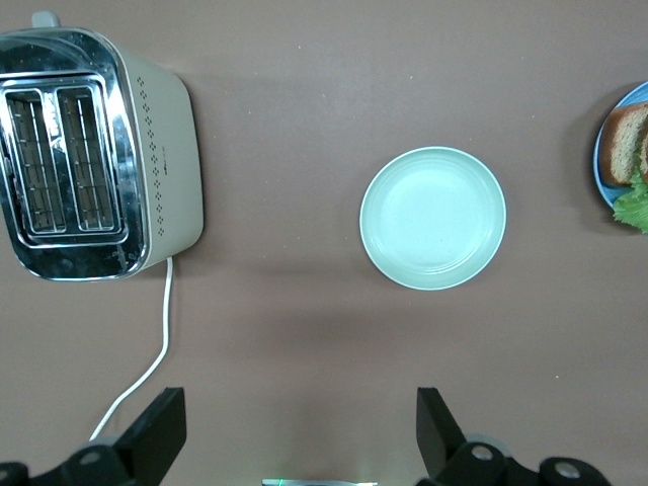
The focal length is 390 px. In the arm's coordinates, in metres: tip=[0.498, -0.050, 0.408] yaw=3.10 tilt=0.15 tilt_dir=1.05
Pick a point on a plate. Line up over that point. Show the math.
Plate: pixel (432, 212)
Where the gripper would land: (341, 225)
Gap right in the image ≈ 0.130 m
Gap up in the image ≈ 0.019 m
Image right, in the arm's axes = (cos(yaw), sin(yaw)) = (cos(3.10), sin(3.10)) = (-0.999, 0.042)
Image up, in the arm's axes = (-sin(yaw), cos(yaw)) = (-0.042, -0.999)
Move = gap right × image right + gap up × image up = 0.130 × (-0.999, 0.042) + 0.019 × (-0.042, -0.999) = (-0.131, -0.014) m
New position = tip + move = (0.498, -0.050) + (-0.131, -0.014) = (0.367, -0.064) m
Distance to move = √((-0.131)² + (-0.014)²) = 0.132 m
Already lined up (within 0.02 m)? 0.132 ≥ 0.02, so no
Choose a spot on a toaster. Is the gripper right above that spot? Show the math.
Toaster: pixel (106, 105)
Where the gripper would land: (341, 225)
Gap right in the image ≈ -0.217 m
Gap up in the image ≈ 0.149 m
Image right, in the arm's axes = (cos(yaw), sin(yaw)) = (cos(3.10), sin(3.10)) = (-0.999, 0.042)
Image up, in the arm's axes = (-sin(yaw), cos(yaw)) = (-0.042, -0.999)
Move = gap right × image right + gap up × image up = -0.217 × (-0.999, 0.042) + 0.149 × (-0.042, -0.999) = (0.211, -0.158) m
New position = tip + move = (0.498, -0.050) + (0.211, -0.158) = (0.709, -0.208) m
Distance to move = √(0.211² + (-0.158)²) = 0.264 m
Lined up (within 0.02 m)? 0.264 ≥ 0.02, so no
